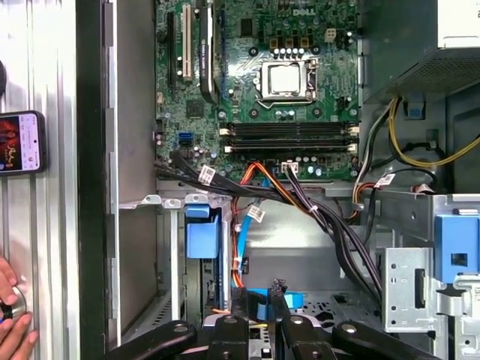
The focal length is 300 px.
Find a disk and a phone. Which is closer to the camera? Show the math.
Disk: pixel (204, 238), depth: about 22.0 cm
Phone: pixel (22, 143), depth: about 37.5 cm
Comparison: 22.0 < 37.5
Answer: disk
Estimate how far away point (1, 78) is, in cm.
38.5
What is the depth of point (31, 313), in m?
0.39
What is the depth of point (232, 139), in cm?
35.1
